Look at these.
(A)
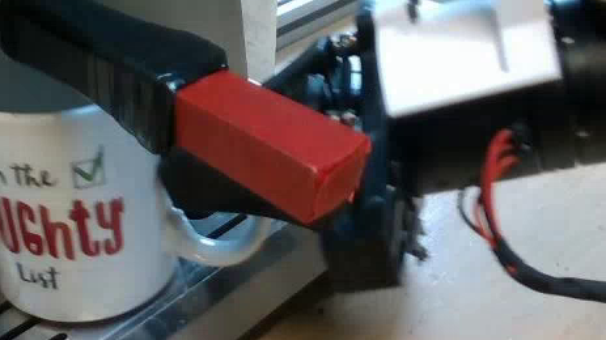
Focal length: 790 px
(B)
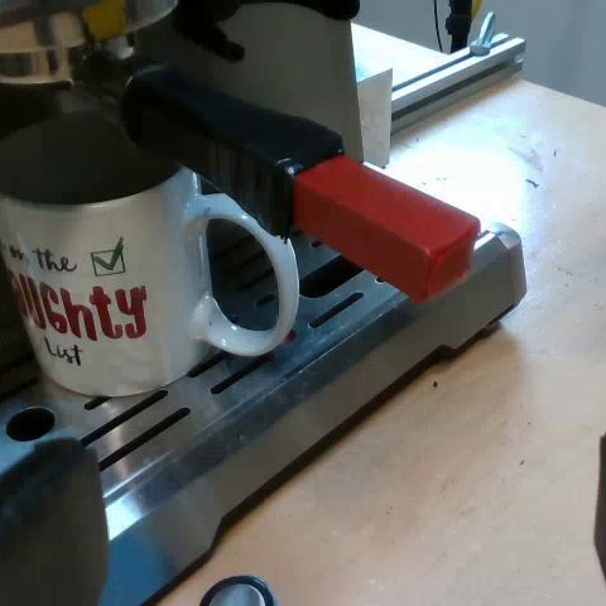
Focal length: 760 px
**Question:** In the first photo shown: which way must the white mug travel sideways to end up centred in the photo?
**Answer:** right

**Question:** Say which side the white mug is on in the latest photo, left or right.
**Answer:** left

